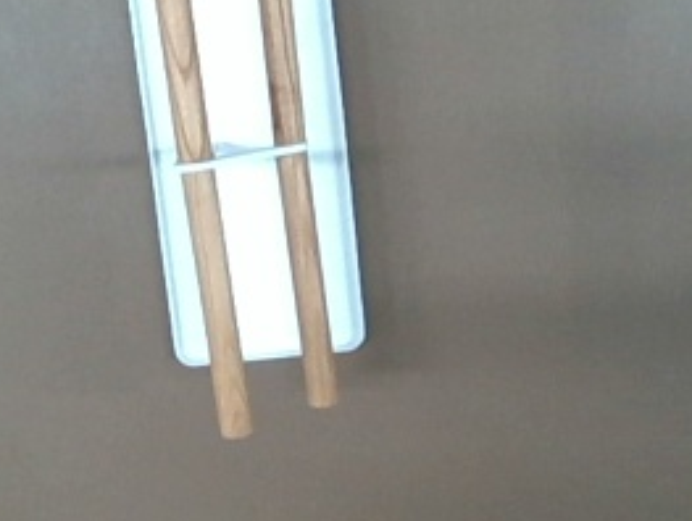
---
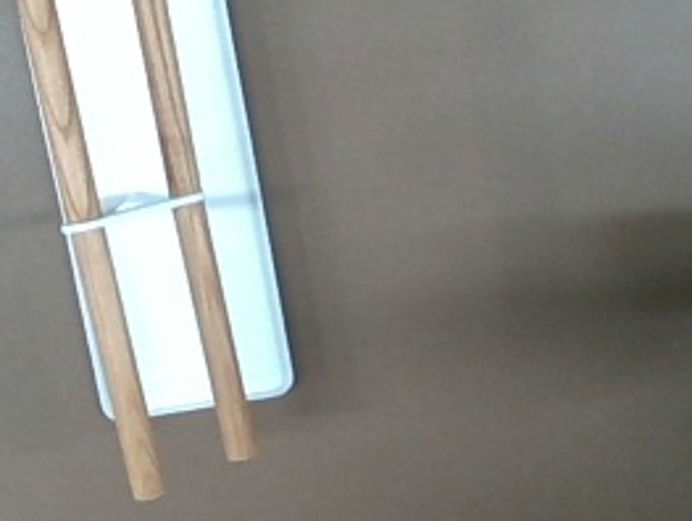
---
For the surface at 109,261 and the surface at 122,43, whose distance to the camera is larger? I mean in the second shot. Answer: surface at 122,43
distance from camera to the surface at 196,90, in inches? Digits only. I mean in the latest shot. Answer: 20.3
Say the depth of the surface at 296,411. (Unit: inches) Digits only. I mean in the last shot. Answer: 22.1
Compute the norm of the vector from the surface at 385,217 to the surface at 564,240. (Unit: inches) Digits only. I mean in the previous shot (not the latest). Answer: 3.9
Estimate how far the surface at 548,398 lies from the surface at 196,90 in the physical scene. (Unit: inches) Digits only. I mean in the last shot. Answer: 9.9
